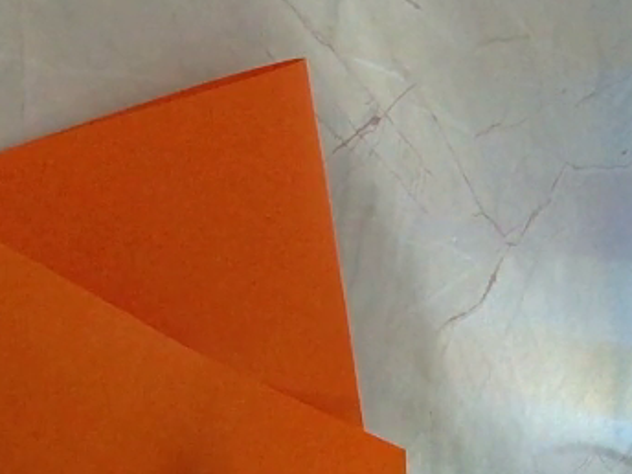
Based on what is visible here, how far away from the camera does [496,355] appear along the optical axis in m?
0.163

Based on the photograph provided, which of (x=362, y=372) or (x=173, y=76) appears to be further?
(x=362, y=372)

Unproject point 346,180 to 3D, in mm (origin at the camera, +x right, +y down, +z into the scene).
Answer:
(4, -9, 117)

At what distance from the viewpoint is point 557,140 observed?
0.182 meters

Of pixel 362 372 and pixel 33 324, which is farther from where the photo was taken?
pixel 362 372

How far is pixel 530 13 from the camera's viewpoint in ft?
0.545

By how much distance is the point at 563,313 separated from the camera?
0.630 feet

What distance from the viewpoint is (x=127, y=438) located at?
8.0 centimetres

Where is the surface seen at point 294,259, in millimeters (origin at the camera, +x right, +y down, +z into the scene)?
(-3, 3, 103)

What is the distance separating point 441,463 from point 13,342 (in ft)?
0.331

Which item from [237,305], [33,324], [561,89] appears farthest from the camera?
[561,89]

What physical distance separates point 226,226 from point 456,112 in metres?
0.067

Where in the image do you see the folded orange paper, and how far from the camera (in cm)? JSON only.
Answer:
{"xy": [89, 362], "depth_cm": 7.6}

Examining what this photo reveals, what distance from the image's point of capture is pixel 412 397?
0.447ft

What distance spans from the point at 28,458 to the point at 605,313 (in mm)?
183

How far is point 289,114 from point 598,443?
0.535 ft

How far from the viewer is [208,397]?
8.9 cm

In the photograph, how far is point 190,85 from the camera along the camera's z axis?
0.295 feet
